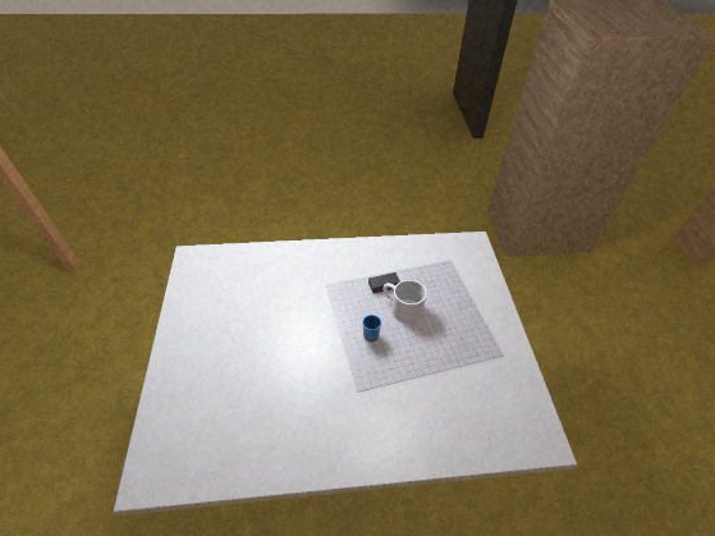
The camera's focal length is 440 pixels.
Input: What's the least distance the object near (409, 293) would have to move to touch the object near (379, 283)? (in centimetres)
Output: 2.3
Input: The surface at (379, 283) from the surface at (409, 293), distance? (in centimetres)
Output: 8.8
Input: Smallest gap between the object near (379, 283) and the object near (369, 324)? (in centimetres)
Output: 11.6
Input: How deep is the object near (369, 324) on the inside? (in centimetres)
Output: 5.5
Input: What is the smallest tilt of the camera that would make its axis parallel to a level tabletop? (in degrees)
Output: 46
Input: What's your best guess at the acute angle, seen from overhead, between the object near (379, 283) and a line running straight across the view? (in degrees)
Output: 17
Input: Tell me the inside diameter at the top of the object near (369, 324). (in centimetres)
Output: 4.1
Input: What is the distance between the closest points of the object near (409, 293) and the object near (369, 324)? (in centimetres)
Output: 6.1
